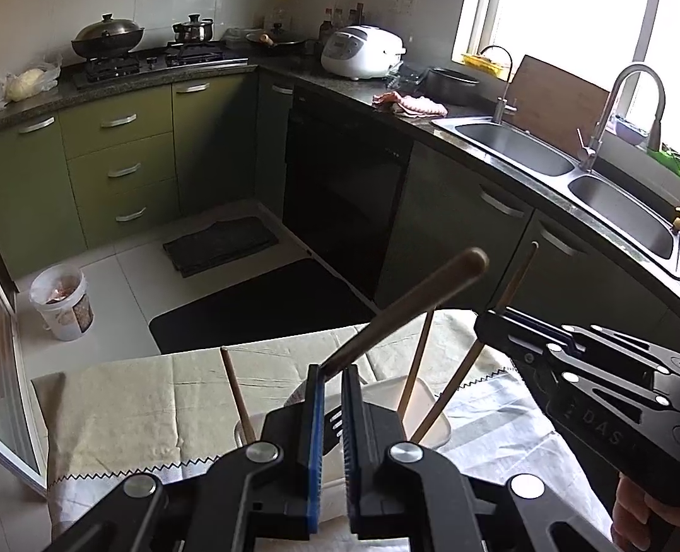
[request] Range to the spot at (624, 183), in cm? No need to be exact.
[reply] approx. 103 cm
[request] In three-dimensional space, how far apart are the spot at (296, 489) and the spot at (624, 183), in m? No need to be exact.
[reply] approx. 1.41 m
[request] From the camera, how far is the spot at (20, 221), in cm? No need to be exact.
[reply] approx. 116 cm
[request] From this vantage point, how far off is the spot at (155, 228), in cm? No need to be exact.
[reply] approx. 167 cm
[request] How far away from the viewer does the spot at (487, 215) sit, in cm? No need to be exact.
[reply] approx. 95 cm
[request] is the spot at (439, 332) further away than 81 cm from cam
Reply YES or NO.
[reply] NO
